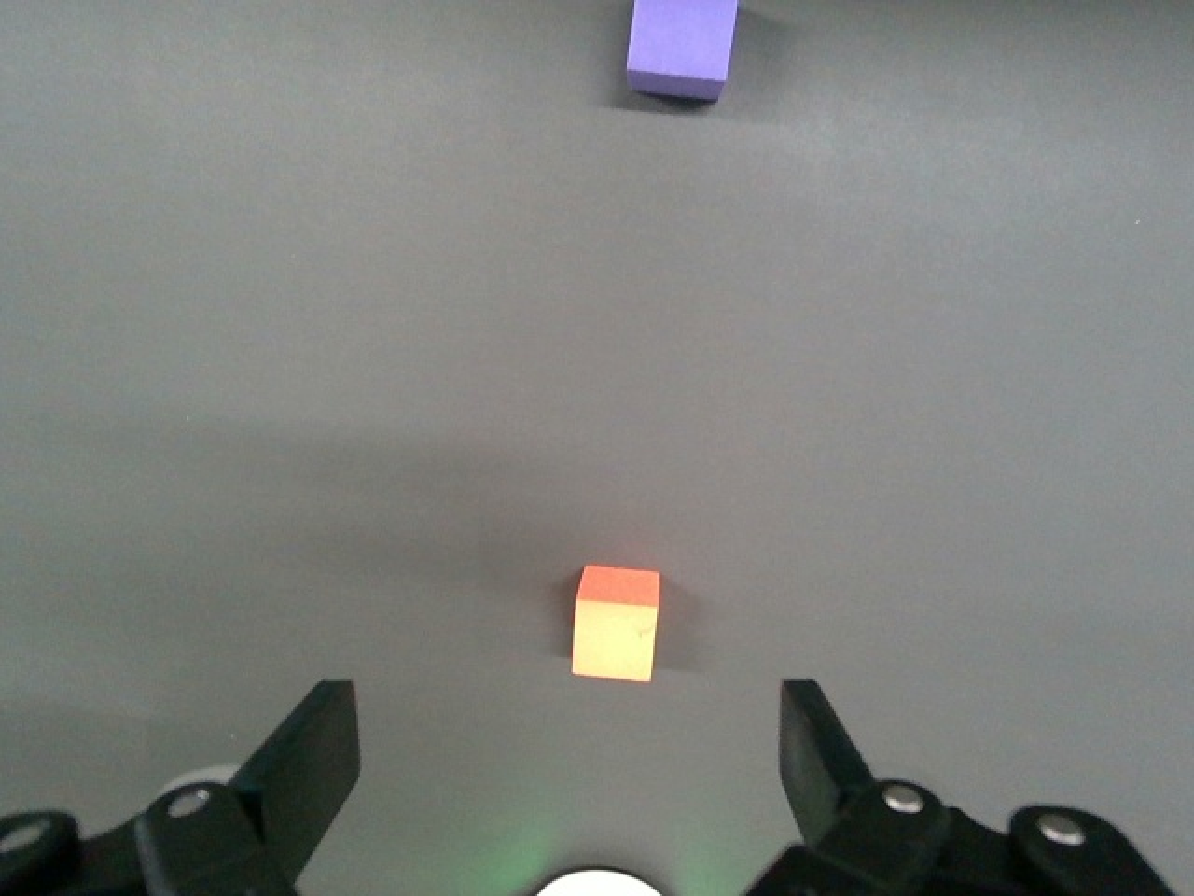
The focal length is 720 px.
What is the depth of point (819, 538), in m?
0.560
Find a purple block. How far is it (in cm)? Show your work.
Position in the image: (685, 45)
Opposite edges: (630, 42), (730, 52)
Size in the image = sqrt((730 - 630)**2 + (52 - 42)**2) = 100 px
Actual size ~ 6.1 cm
Distance from the camera = focal length * actual size / size in the image = 720 * 6.1 / 100 = 43.9 cm
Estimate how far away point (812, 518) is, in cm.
55.6
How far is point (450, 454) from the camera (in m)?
0.568
